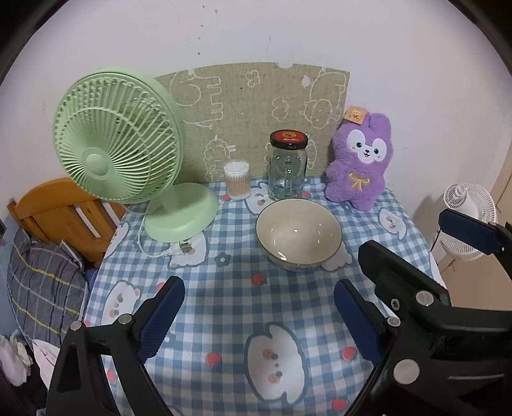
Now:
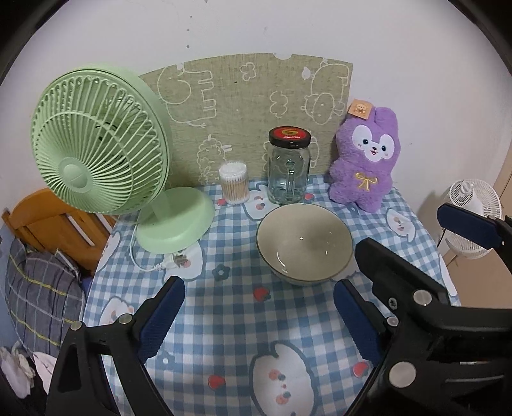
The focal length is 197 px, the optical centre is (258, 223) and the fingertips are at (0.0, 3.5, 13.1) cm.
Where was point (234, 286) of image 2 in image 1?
[234, 271]
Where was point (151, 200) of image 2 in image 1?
[162, 191]
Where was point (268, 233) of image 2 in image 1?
[266, 224]
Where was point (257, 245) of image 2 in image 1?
[257, 236]
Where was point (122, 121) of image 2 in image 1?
[144, 119]
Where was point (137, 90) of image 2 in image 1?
[157, 93]
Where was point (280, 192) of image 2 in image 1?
[279, 189]
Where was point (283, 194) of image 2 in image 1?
[281, 191]
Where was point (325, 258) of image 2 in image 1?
[317, 247]
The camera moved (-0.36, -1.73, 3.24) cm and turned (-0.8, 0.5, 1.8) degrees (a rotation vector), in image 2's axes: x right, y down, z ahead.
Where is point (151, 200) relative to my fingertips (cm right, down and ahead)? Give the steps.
Match in image 1: (162, 191)
Lens distortion: too large to triangulate
Depth ≈ 23.3 cm
Right of the camera ≈ -14.2 cm
Down from the camera ≈ -3.1 cm
From the fingertips = (right, down, depth) - fingertips = (-14.2, -3.1, 23.3) - (0.0, 3.5, 13.1) = (-14.2, -6.6, 10.2) cm
Is that point where the fingertips would close? no
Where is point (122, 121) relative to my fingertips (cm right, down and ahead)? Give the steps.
Match in image 1: (144, 119)
Lens distortion: too large to triangulate
Depth ≈ 12.6 cm
Right of the camera ≈ -12.1 cm
Down from the camera ≈ -9.1 cm
From the fingertips = (right, down, depth) - fingertips = (-12.1, -9.1, 12.6) - (0.0, 3.5, 13.1) = (-12.1, -12.6, -0.5) cm
Is that point where the fingertips would close? no
